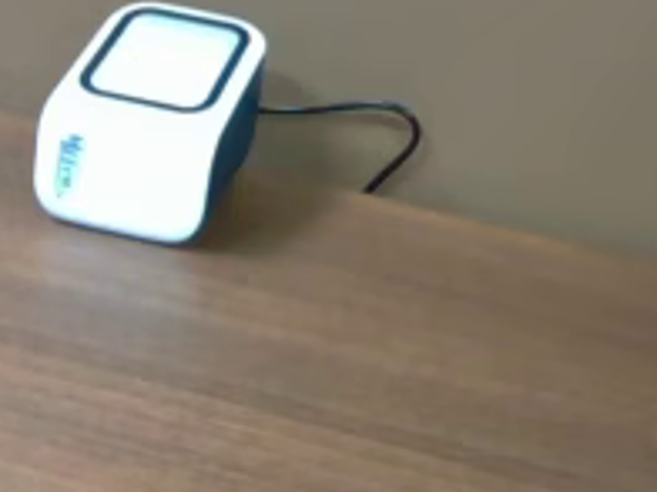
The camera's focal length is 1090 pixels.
camera to point column 196, row 98 distance pls
[cm] Leave out the unit.
56.2
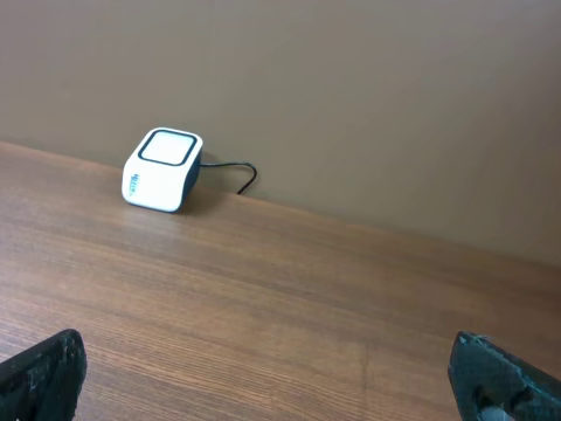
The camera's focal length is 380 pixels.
camera to point column 547, row 91 distance pls
[cm] Leave out the unit.
54.4
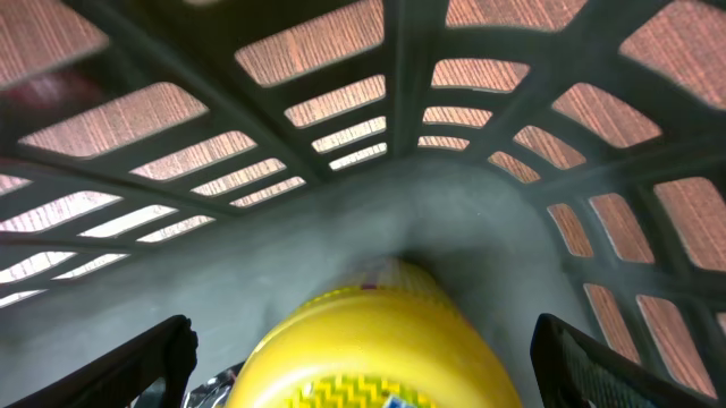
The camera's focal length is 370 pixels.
camera to point column 541, row 149 distance pls
[cm] Leave out the unit.
10.0
